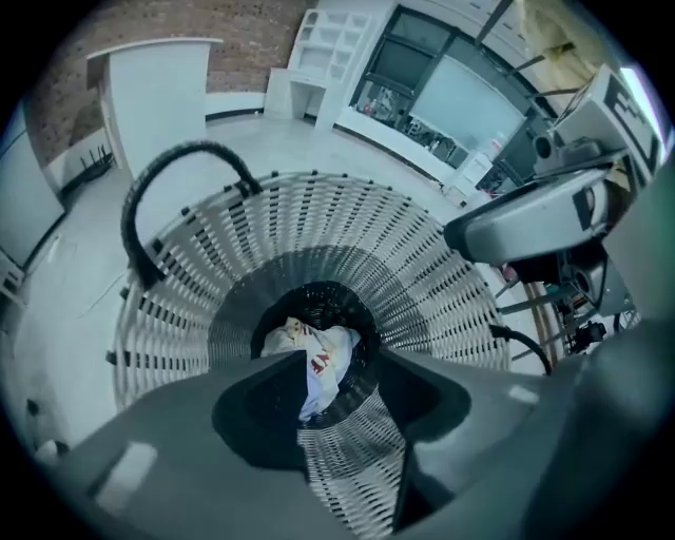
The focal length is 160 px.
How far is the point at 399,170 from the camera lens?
5.808ft

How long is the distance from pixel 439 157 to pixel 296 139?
2.127 metres

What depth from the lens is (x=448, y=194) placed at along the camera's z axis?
1881 millimetres

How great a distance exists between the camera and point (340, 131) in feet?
6.977

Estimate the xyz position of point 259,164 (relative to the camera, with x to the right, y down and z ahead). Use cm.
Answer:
(-50.8, -70.7, 85.1)

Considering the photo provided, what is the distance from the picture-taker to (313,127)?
6.024 feet

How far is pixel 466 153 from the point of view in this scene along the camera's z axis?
1.860 meters

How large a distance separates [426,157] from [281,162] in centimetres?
229.0

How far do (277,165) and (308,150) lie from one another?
49.5cm

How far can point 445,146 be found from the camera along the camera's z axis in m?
1.767

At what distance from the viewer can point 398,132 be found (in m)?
2.076

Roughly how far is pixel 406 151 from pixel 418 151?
18.0 centimetres

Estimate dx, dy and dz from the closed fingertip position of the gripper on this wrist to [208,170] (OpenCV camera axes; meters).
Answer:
(-0.769, -0.656, 0.570)

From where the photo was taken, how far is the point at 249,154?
2.905 feet

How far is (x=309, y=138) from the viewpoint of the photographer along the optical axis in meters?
1.415

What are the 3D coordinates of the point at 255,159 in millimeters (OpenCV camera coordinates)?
(-554, -761, 865)

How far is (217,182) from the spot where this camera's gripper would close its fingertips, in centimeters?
97.5

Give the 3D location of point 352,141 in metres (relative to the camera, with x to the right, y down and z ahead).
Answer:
(0.202, -1.874, 1.890)

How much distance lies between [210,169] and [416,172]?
8.610 feet

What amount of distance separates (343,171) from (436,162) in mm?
1919
